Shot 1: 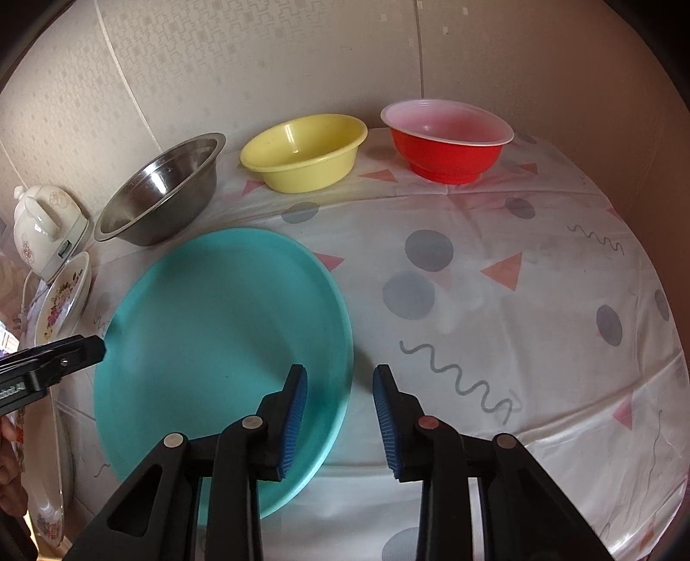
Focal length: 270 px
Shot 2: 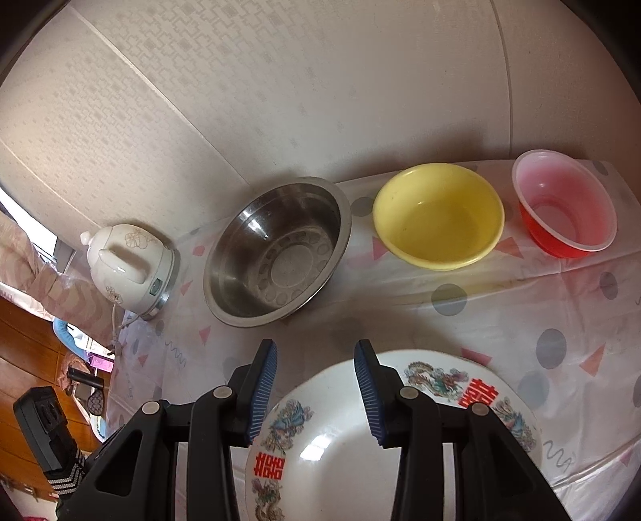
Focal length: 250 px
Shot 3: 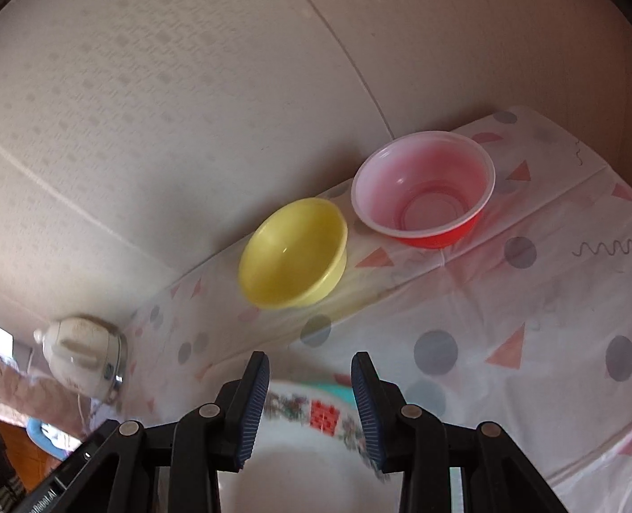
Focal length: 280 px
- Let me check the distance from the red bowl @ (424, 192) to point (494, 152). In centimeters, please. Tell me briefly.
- Around 9.6 centimetres, point to point.
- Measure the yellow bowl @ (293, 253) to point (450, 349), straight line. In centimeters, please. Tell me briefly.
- approx 18.1 centimetres
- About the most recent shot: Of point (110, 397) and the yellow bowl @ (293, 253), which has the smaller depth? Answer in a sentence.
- The closer one is the yellow bowl @ (293, 253).
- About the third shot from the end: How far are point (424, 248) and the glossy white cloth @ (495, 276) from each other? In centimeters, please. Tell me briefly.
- Best guess: 4.9 centimetres.
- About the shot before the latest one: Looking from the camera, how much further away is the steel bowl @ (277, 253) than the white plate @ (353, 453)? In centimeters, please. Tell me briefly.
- 15.6 centimetres, approximately.
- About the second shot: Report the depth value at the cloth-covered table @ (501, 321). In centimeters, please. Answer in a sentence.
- It's about 15.2 centimetres away.
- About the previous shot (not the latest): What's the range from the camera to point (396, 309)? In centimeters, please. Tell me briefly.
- 20.1 centimetres or so.
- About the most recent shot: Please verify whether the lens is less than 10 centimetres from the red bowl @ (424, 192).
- Nope.
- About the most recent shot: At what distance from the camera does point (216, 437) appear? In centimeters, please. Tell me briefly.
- Roughly 6.0 centimetres from the viewpoint.
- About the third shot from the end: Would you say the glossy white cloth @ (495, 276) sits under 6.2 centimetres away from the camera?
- Nope.
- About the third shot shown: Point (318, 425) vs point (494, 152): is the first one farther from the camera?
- Nope.
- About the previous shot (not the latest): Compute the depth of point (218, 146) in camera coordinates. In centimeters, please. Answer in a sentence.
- It's roughly 27.8 centimetres from the lens.
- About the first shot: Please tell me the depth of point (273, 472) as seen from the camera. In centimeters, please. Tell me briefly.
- About 6.1 centimetres from the camera.
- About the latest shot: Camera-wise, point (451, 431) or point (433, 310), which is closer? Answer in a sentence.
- I'd say point (451, 431).
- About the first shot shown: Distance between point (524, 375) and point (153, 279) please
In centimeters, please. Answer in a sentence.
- The distance is about 27.2 centimetres.
